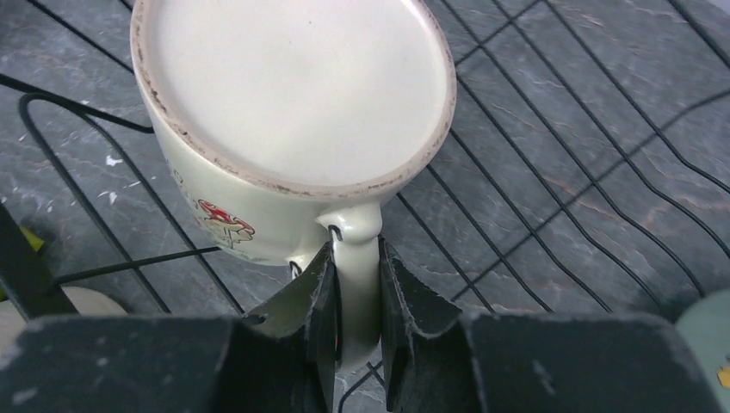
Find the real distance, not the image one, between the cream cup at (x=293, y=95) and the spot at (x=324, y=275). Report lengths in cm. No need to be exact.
I'd say 6 cm.
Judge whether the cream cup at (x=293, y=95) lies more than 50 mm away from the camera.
yes
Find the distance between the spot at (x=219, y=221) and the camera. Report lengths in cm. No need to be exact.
Roughly 13 cm.
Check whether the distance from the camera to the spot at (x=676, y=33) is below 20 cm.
no
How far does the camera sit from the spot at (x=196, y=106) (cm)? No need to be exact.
About 10 cm from the camera.
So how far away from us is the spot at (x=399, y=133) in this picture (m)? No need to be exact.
It's roughly 0.12 m from the lens.
